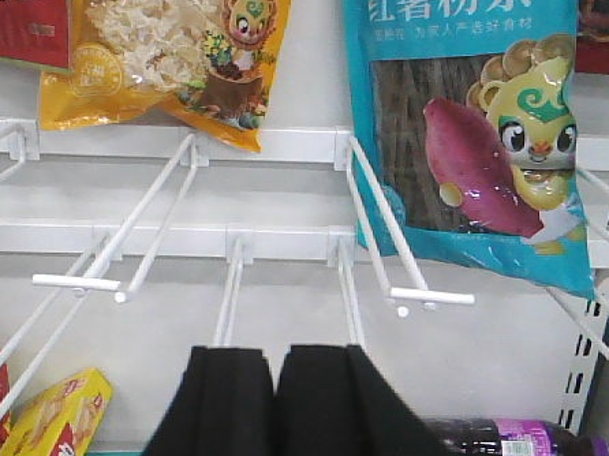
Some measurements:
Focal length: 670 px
Q: What's the camera's distance to the blue pouch at (471, 100) in inches? Round it. Answer in a sentence.
A: Its depth is about 19 inches.
Q: Tell me how far it is between the blue pouch at (471, 100) and the orange-yellow pouch at (179, 19). Give it in inches. Round it. Tell me briefly.
A: Roughly 9 inches in a straight line.
Q: distance camera point (507, 438)
Give it in inches. Round it. Tell me briefly.
A: Depth: 28 inches.
Q: Can you tell how far the orange-yellow pouch at (179, 19) is from the camera in inches? Round it. Tell me briefly.
A: About 20 inches.
Q: At what distance from the camera does point (497, 326) appear in inches? Round it. Tell me briefly.
A: Approximately 28 inches.
Q: Please tell me the depth of point (256, 19) as seen from the camera. Give it in inches. Round it. Tell me briefly.
A: Maybe 21 inches.
